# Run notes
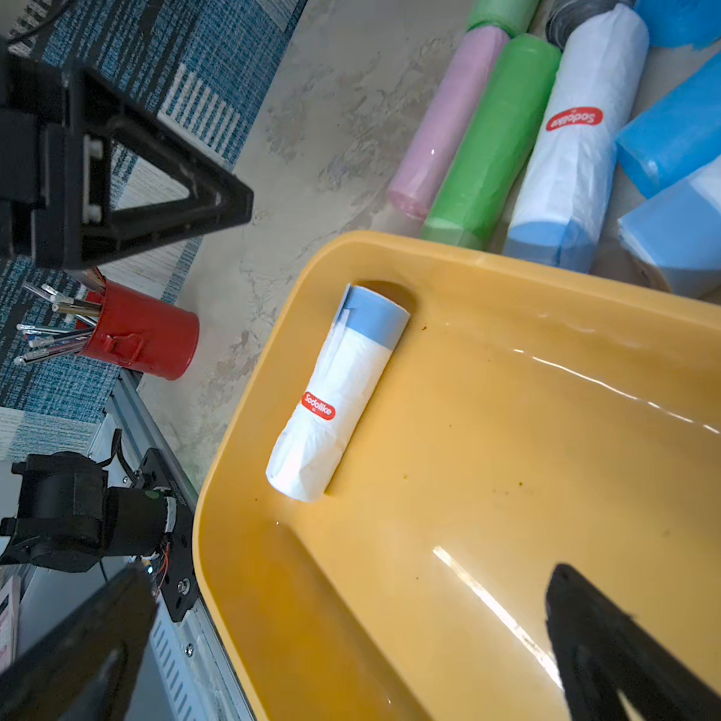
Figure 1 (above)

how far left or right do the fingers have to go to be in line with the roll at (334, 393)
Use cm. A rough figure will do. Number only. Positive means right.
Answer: -1
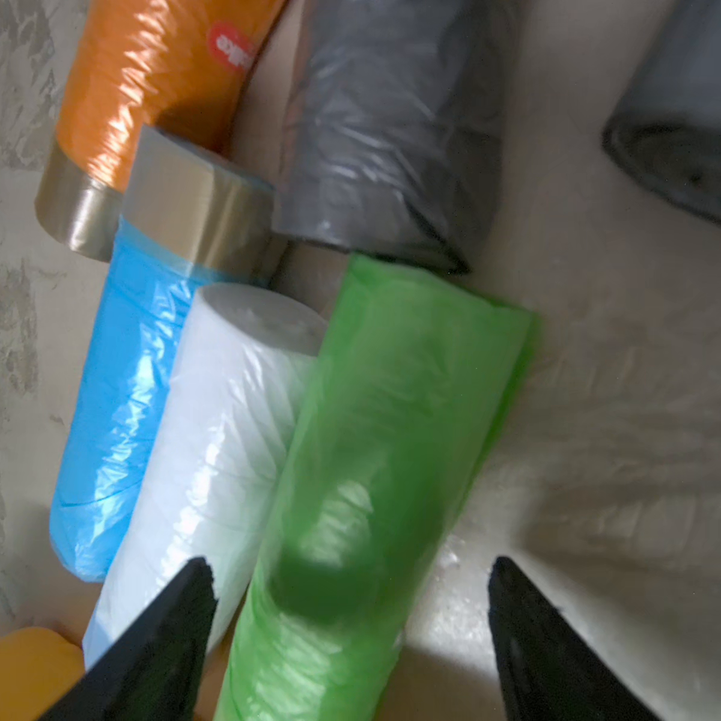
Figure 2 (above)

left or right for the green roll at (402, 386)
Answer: right
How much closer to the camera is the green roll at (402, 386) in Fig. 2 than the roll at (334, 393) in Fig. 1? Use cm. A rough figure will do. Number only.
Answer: 20
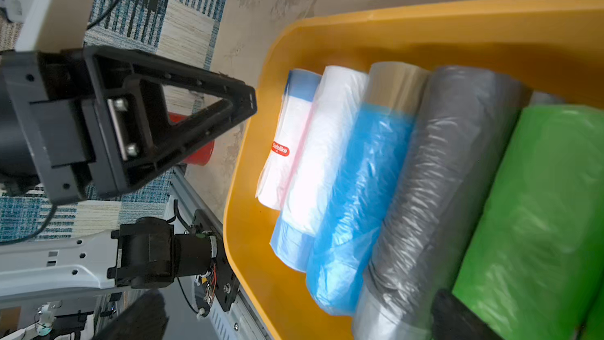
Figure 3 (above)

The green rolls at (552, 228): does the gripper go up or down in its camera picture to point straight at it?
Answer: up
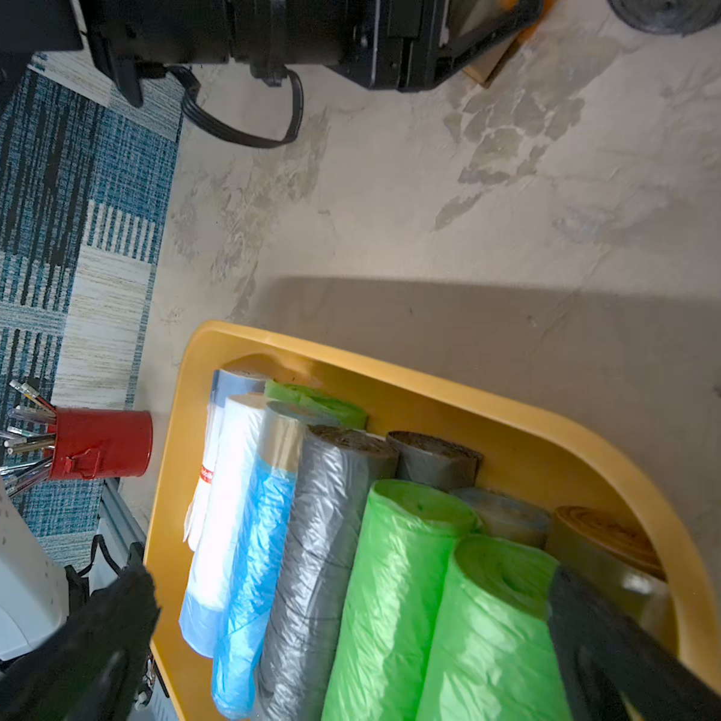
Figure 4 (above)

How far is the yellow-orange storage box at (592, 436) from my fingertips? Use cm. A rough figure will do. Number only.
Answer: 8
